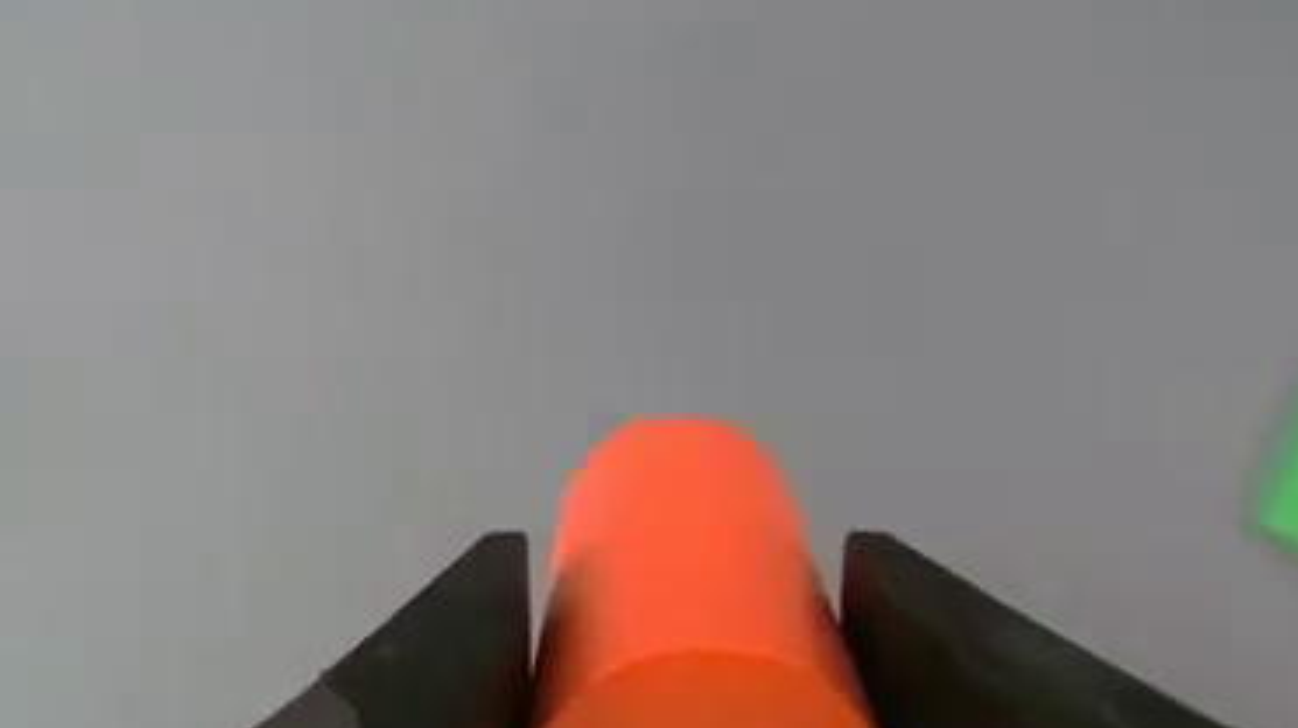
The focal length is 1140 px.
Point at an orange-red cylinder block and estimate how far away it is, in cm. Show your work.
Location: (676, 705)
Opposite edges: (539, 674), (871, 724)
Size in the image = sqrt((871 - 539)^2 + (724 - 674)^2) = 336 px
Real size ≈ 2.4 cm
Depth = focal length * real size / size in the image = 1140 * 2.4 / 336 = 8.1 cm
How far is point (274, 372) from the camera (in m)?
0.218
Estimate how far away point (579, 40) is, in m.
0.199
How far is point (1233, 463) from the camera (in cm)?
21.3
